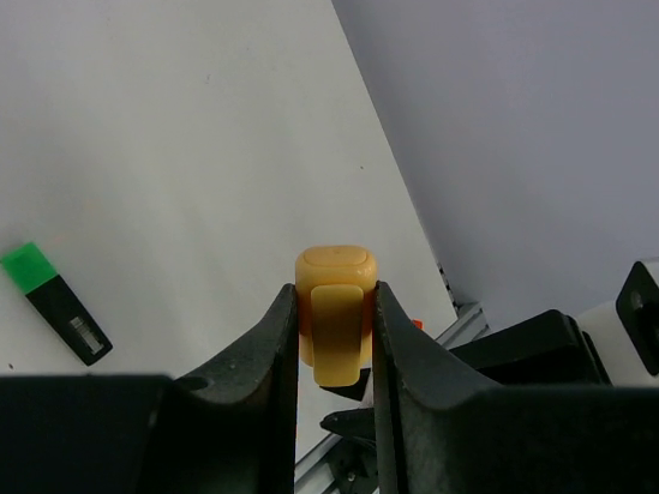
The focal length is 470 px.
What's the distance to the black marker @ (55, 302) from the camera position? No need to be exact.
~365 millimetres.
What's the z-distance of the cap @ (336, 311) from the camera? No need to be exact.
~138 millimetres.
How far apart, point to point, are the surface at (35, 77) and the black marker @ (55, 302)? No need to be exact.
~199 millimetres.
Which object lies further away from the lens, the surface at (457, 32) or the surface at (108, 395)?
The surface at (457, 32).
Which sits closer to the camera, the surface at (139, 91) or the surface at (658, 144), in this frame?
The surface at (139, 91).
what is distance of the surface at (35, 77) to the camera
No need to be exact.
~405 millimetres.
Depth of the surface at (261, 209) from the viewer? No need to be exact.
~539 millimetres.
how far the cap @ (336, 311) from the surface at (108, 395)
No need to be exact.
~105 millimetres.
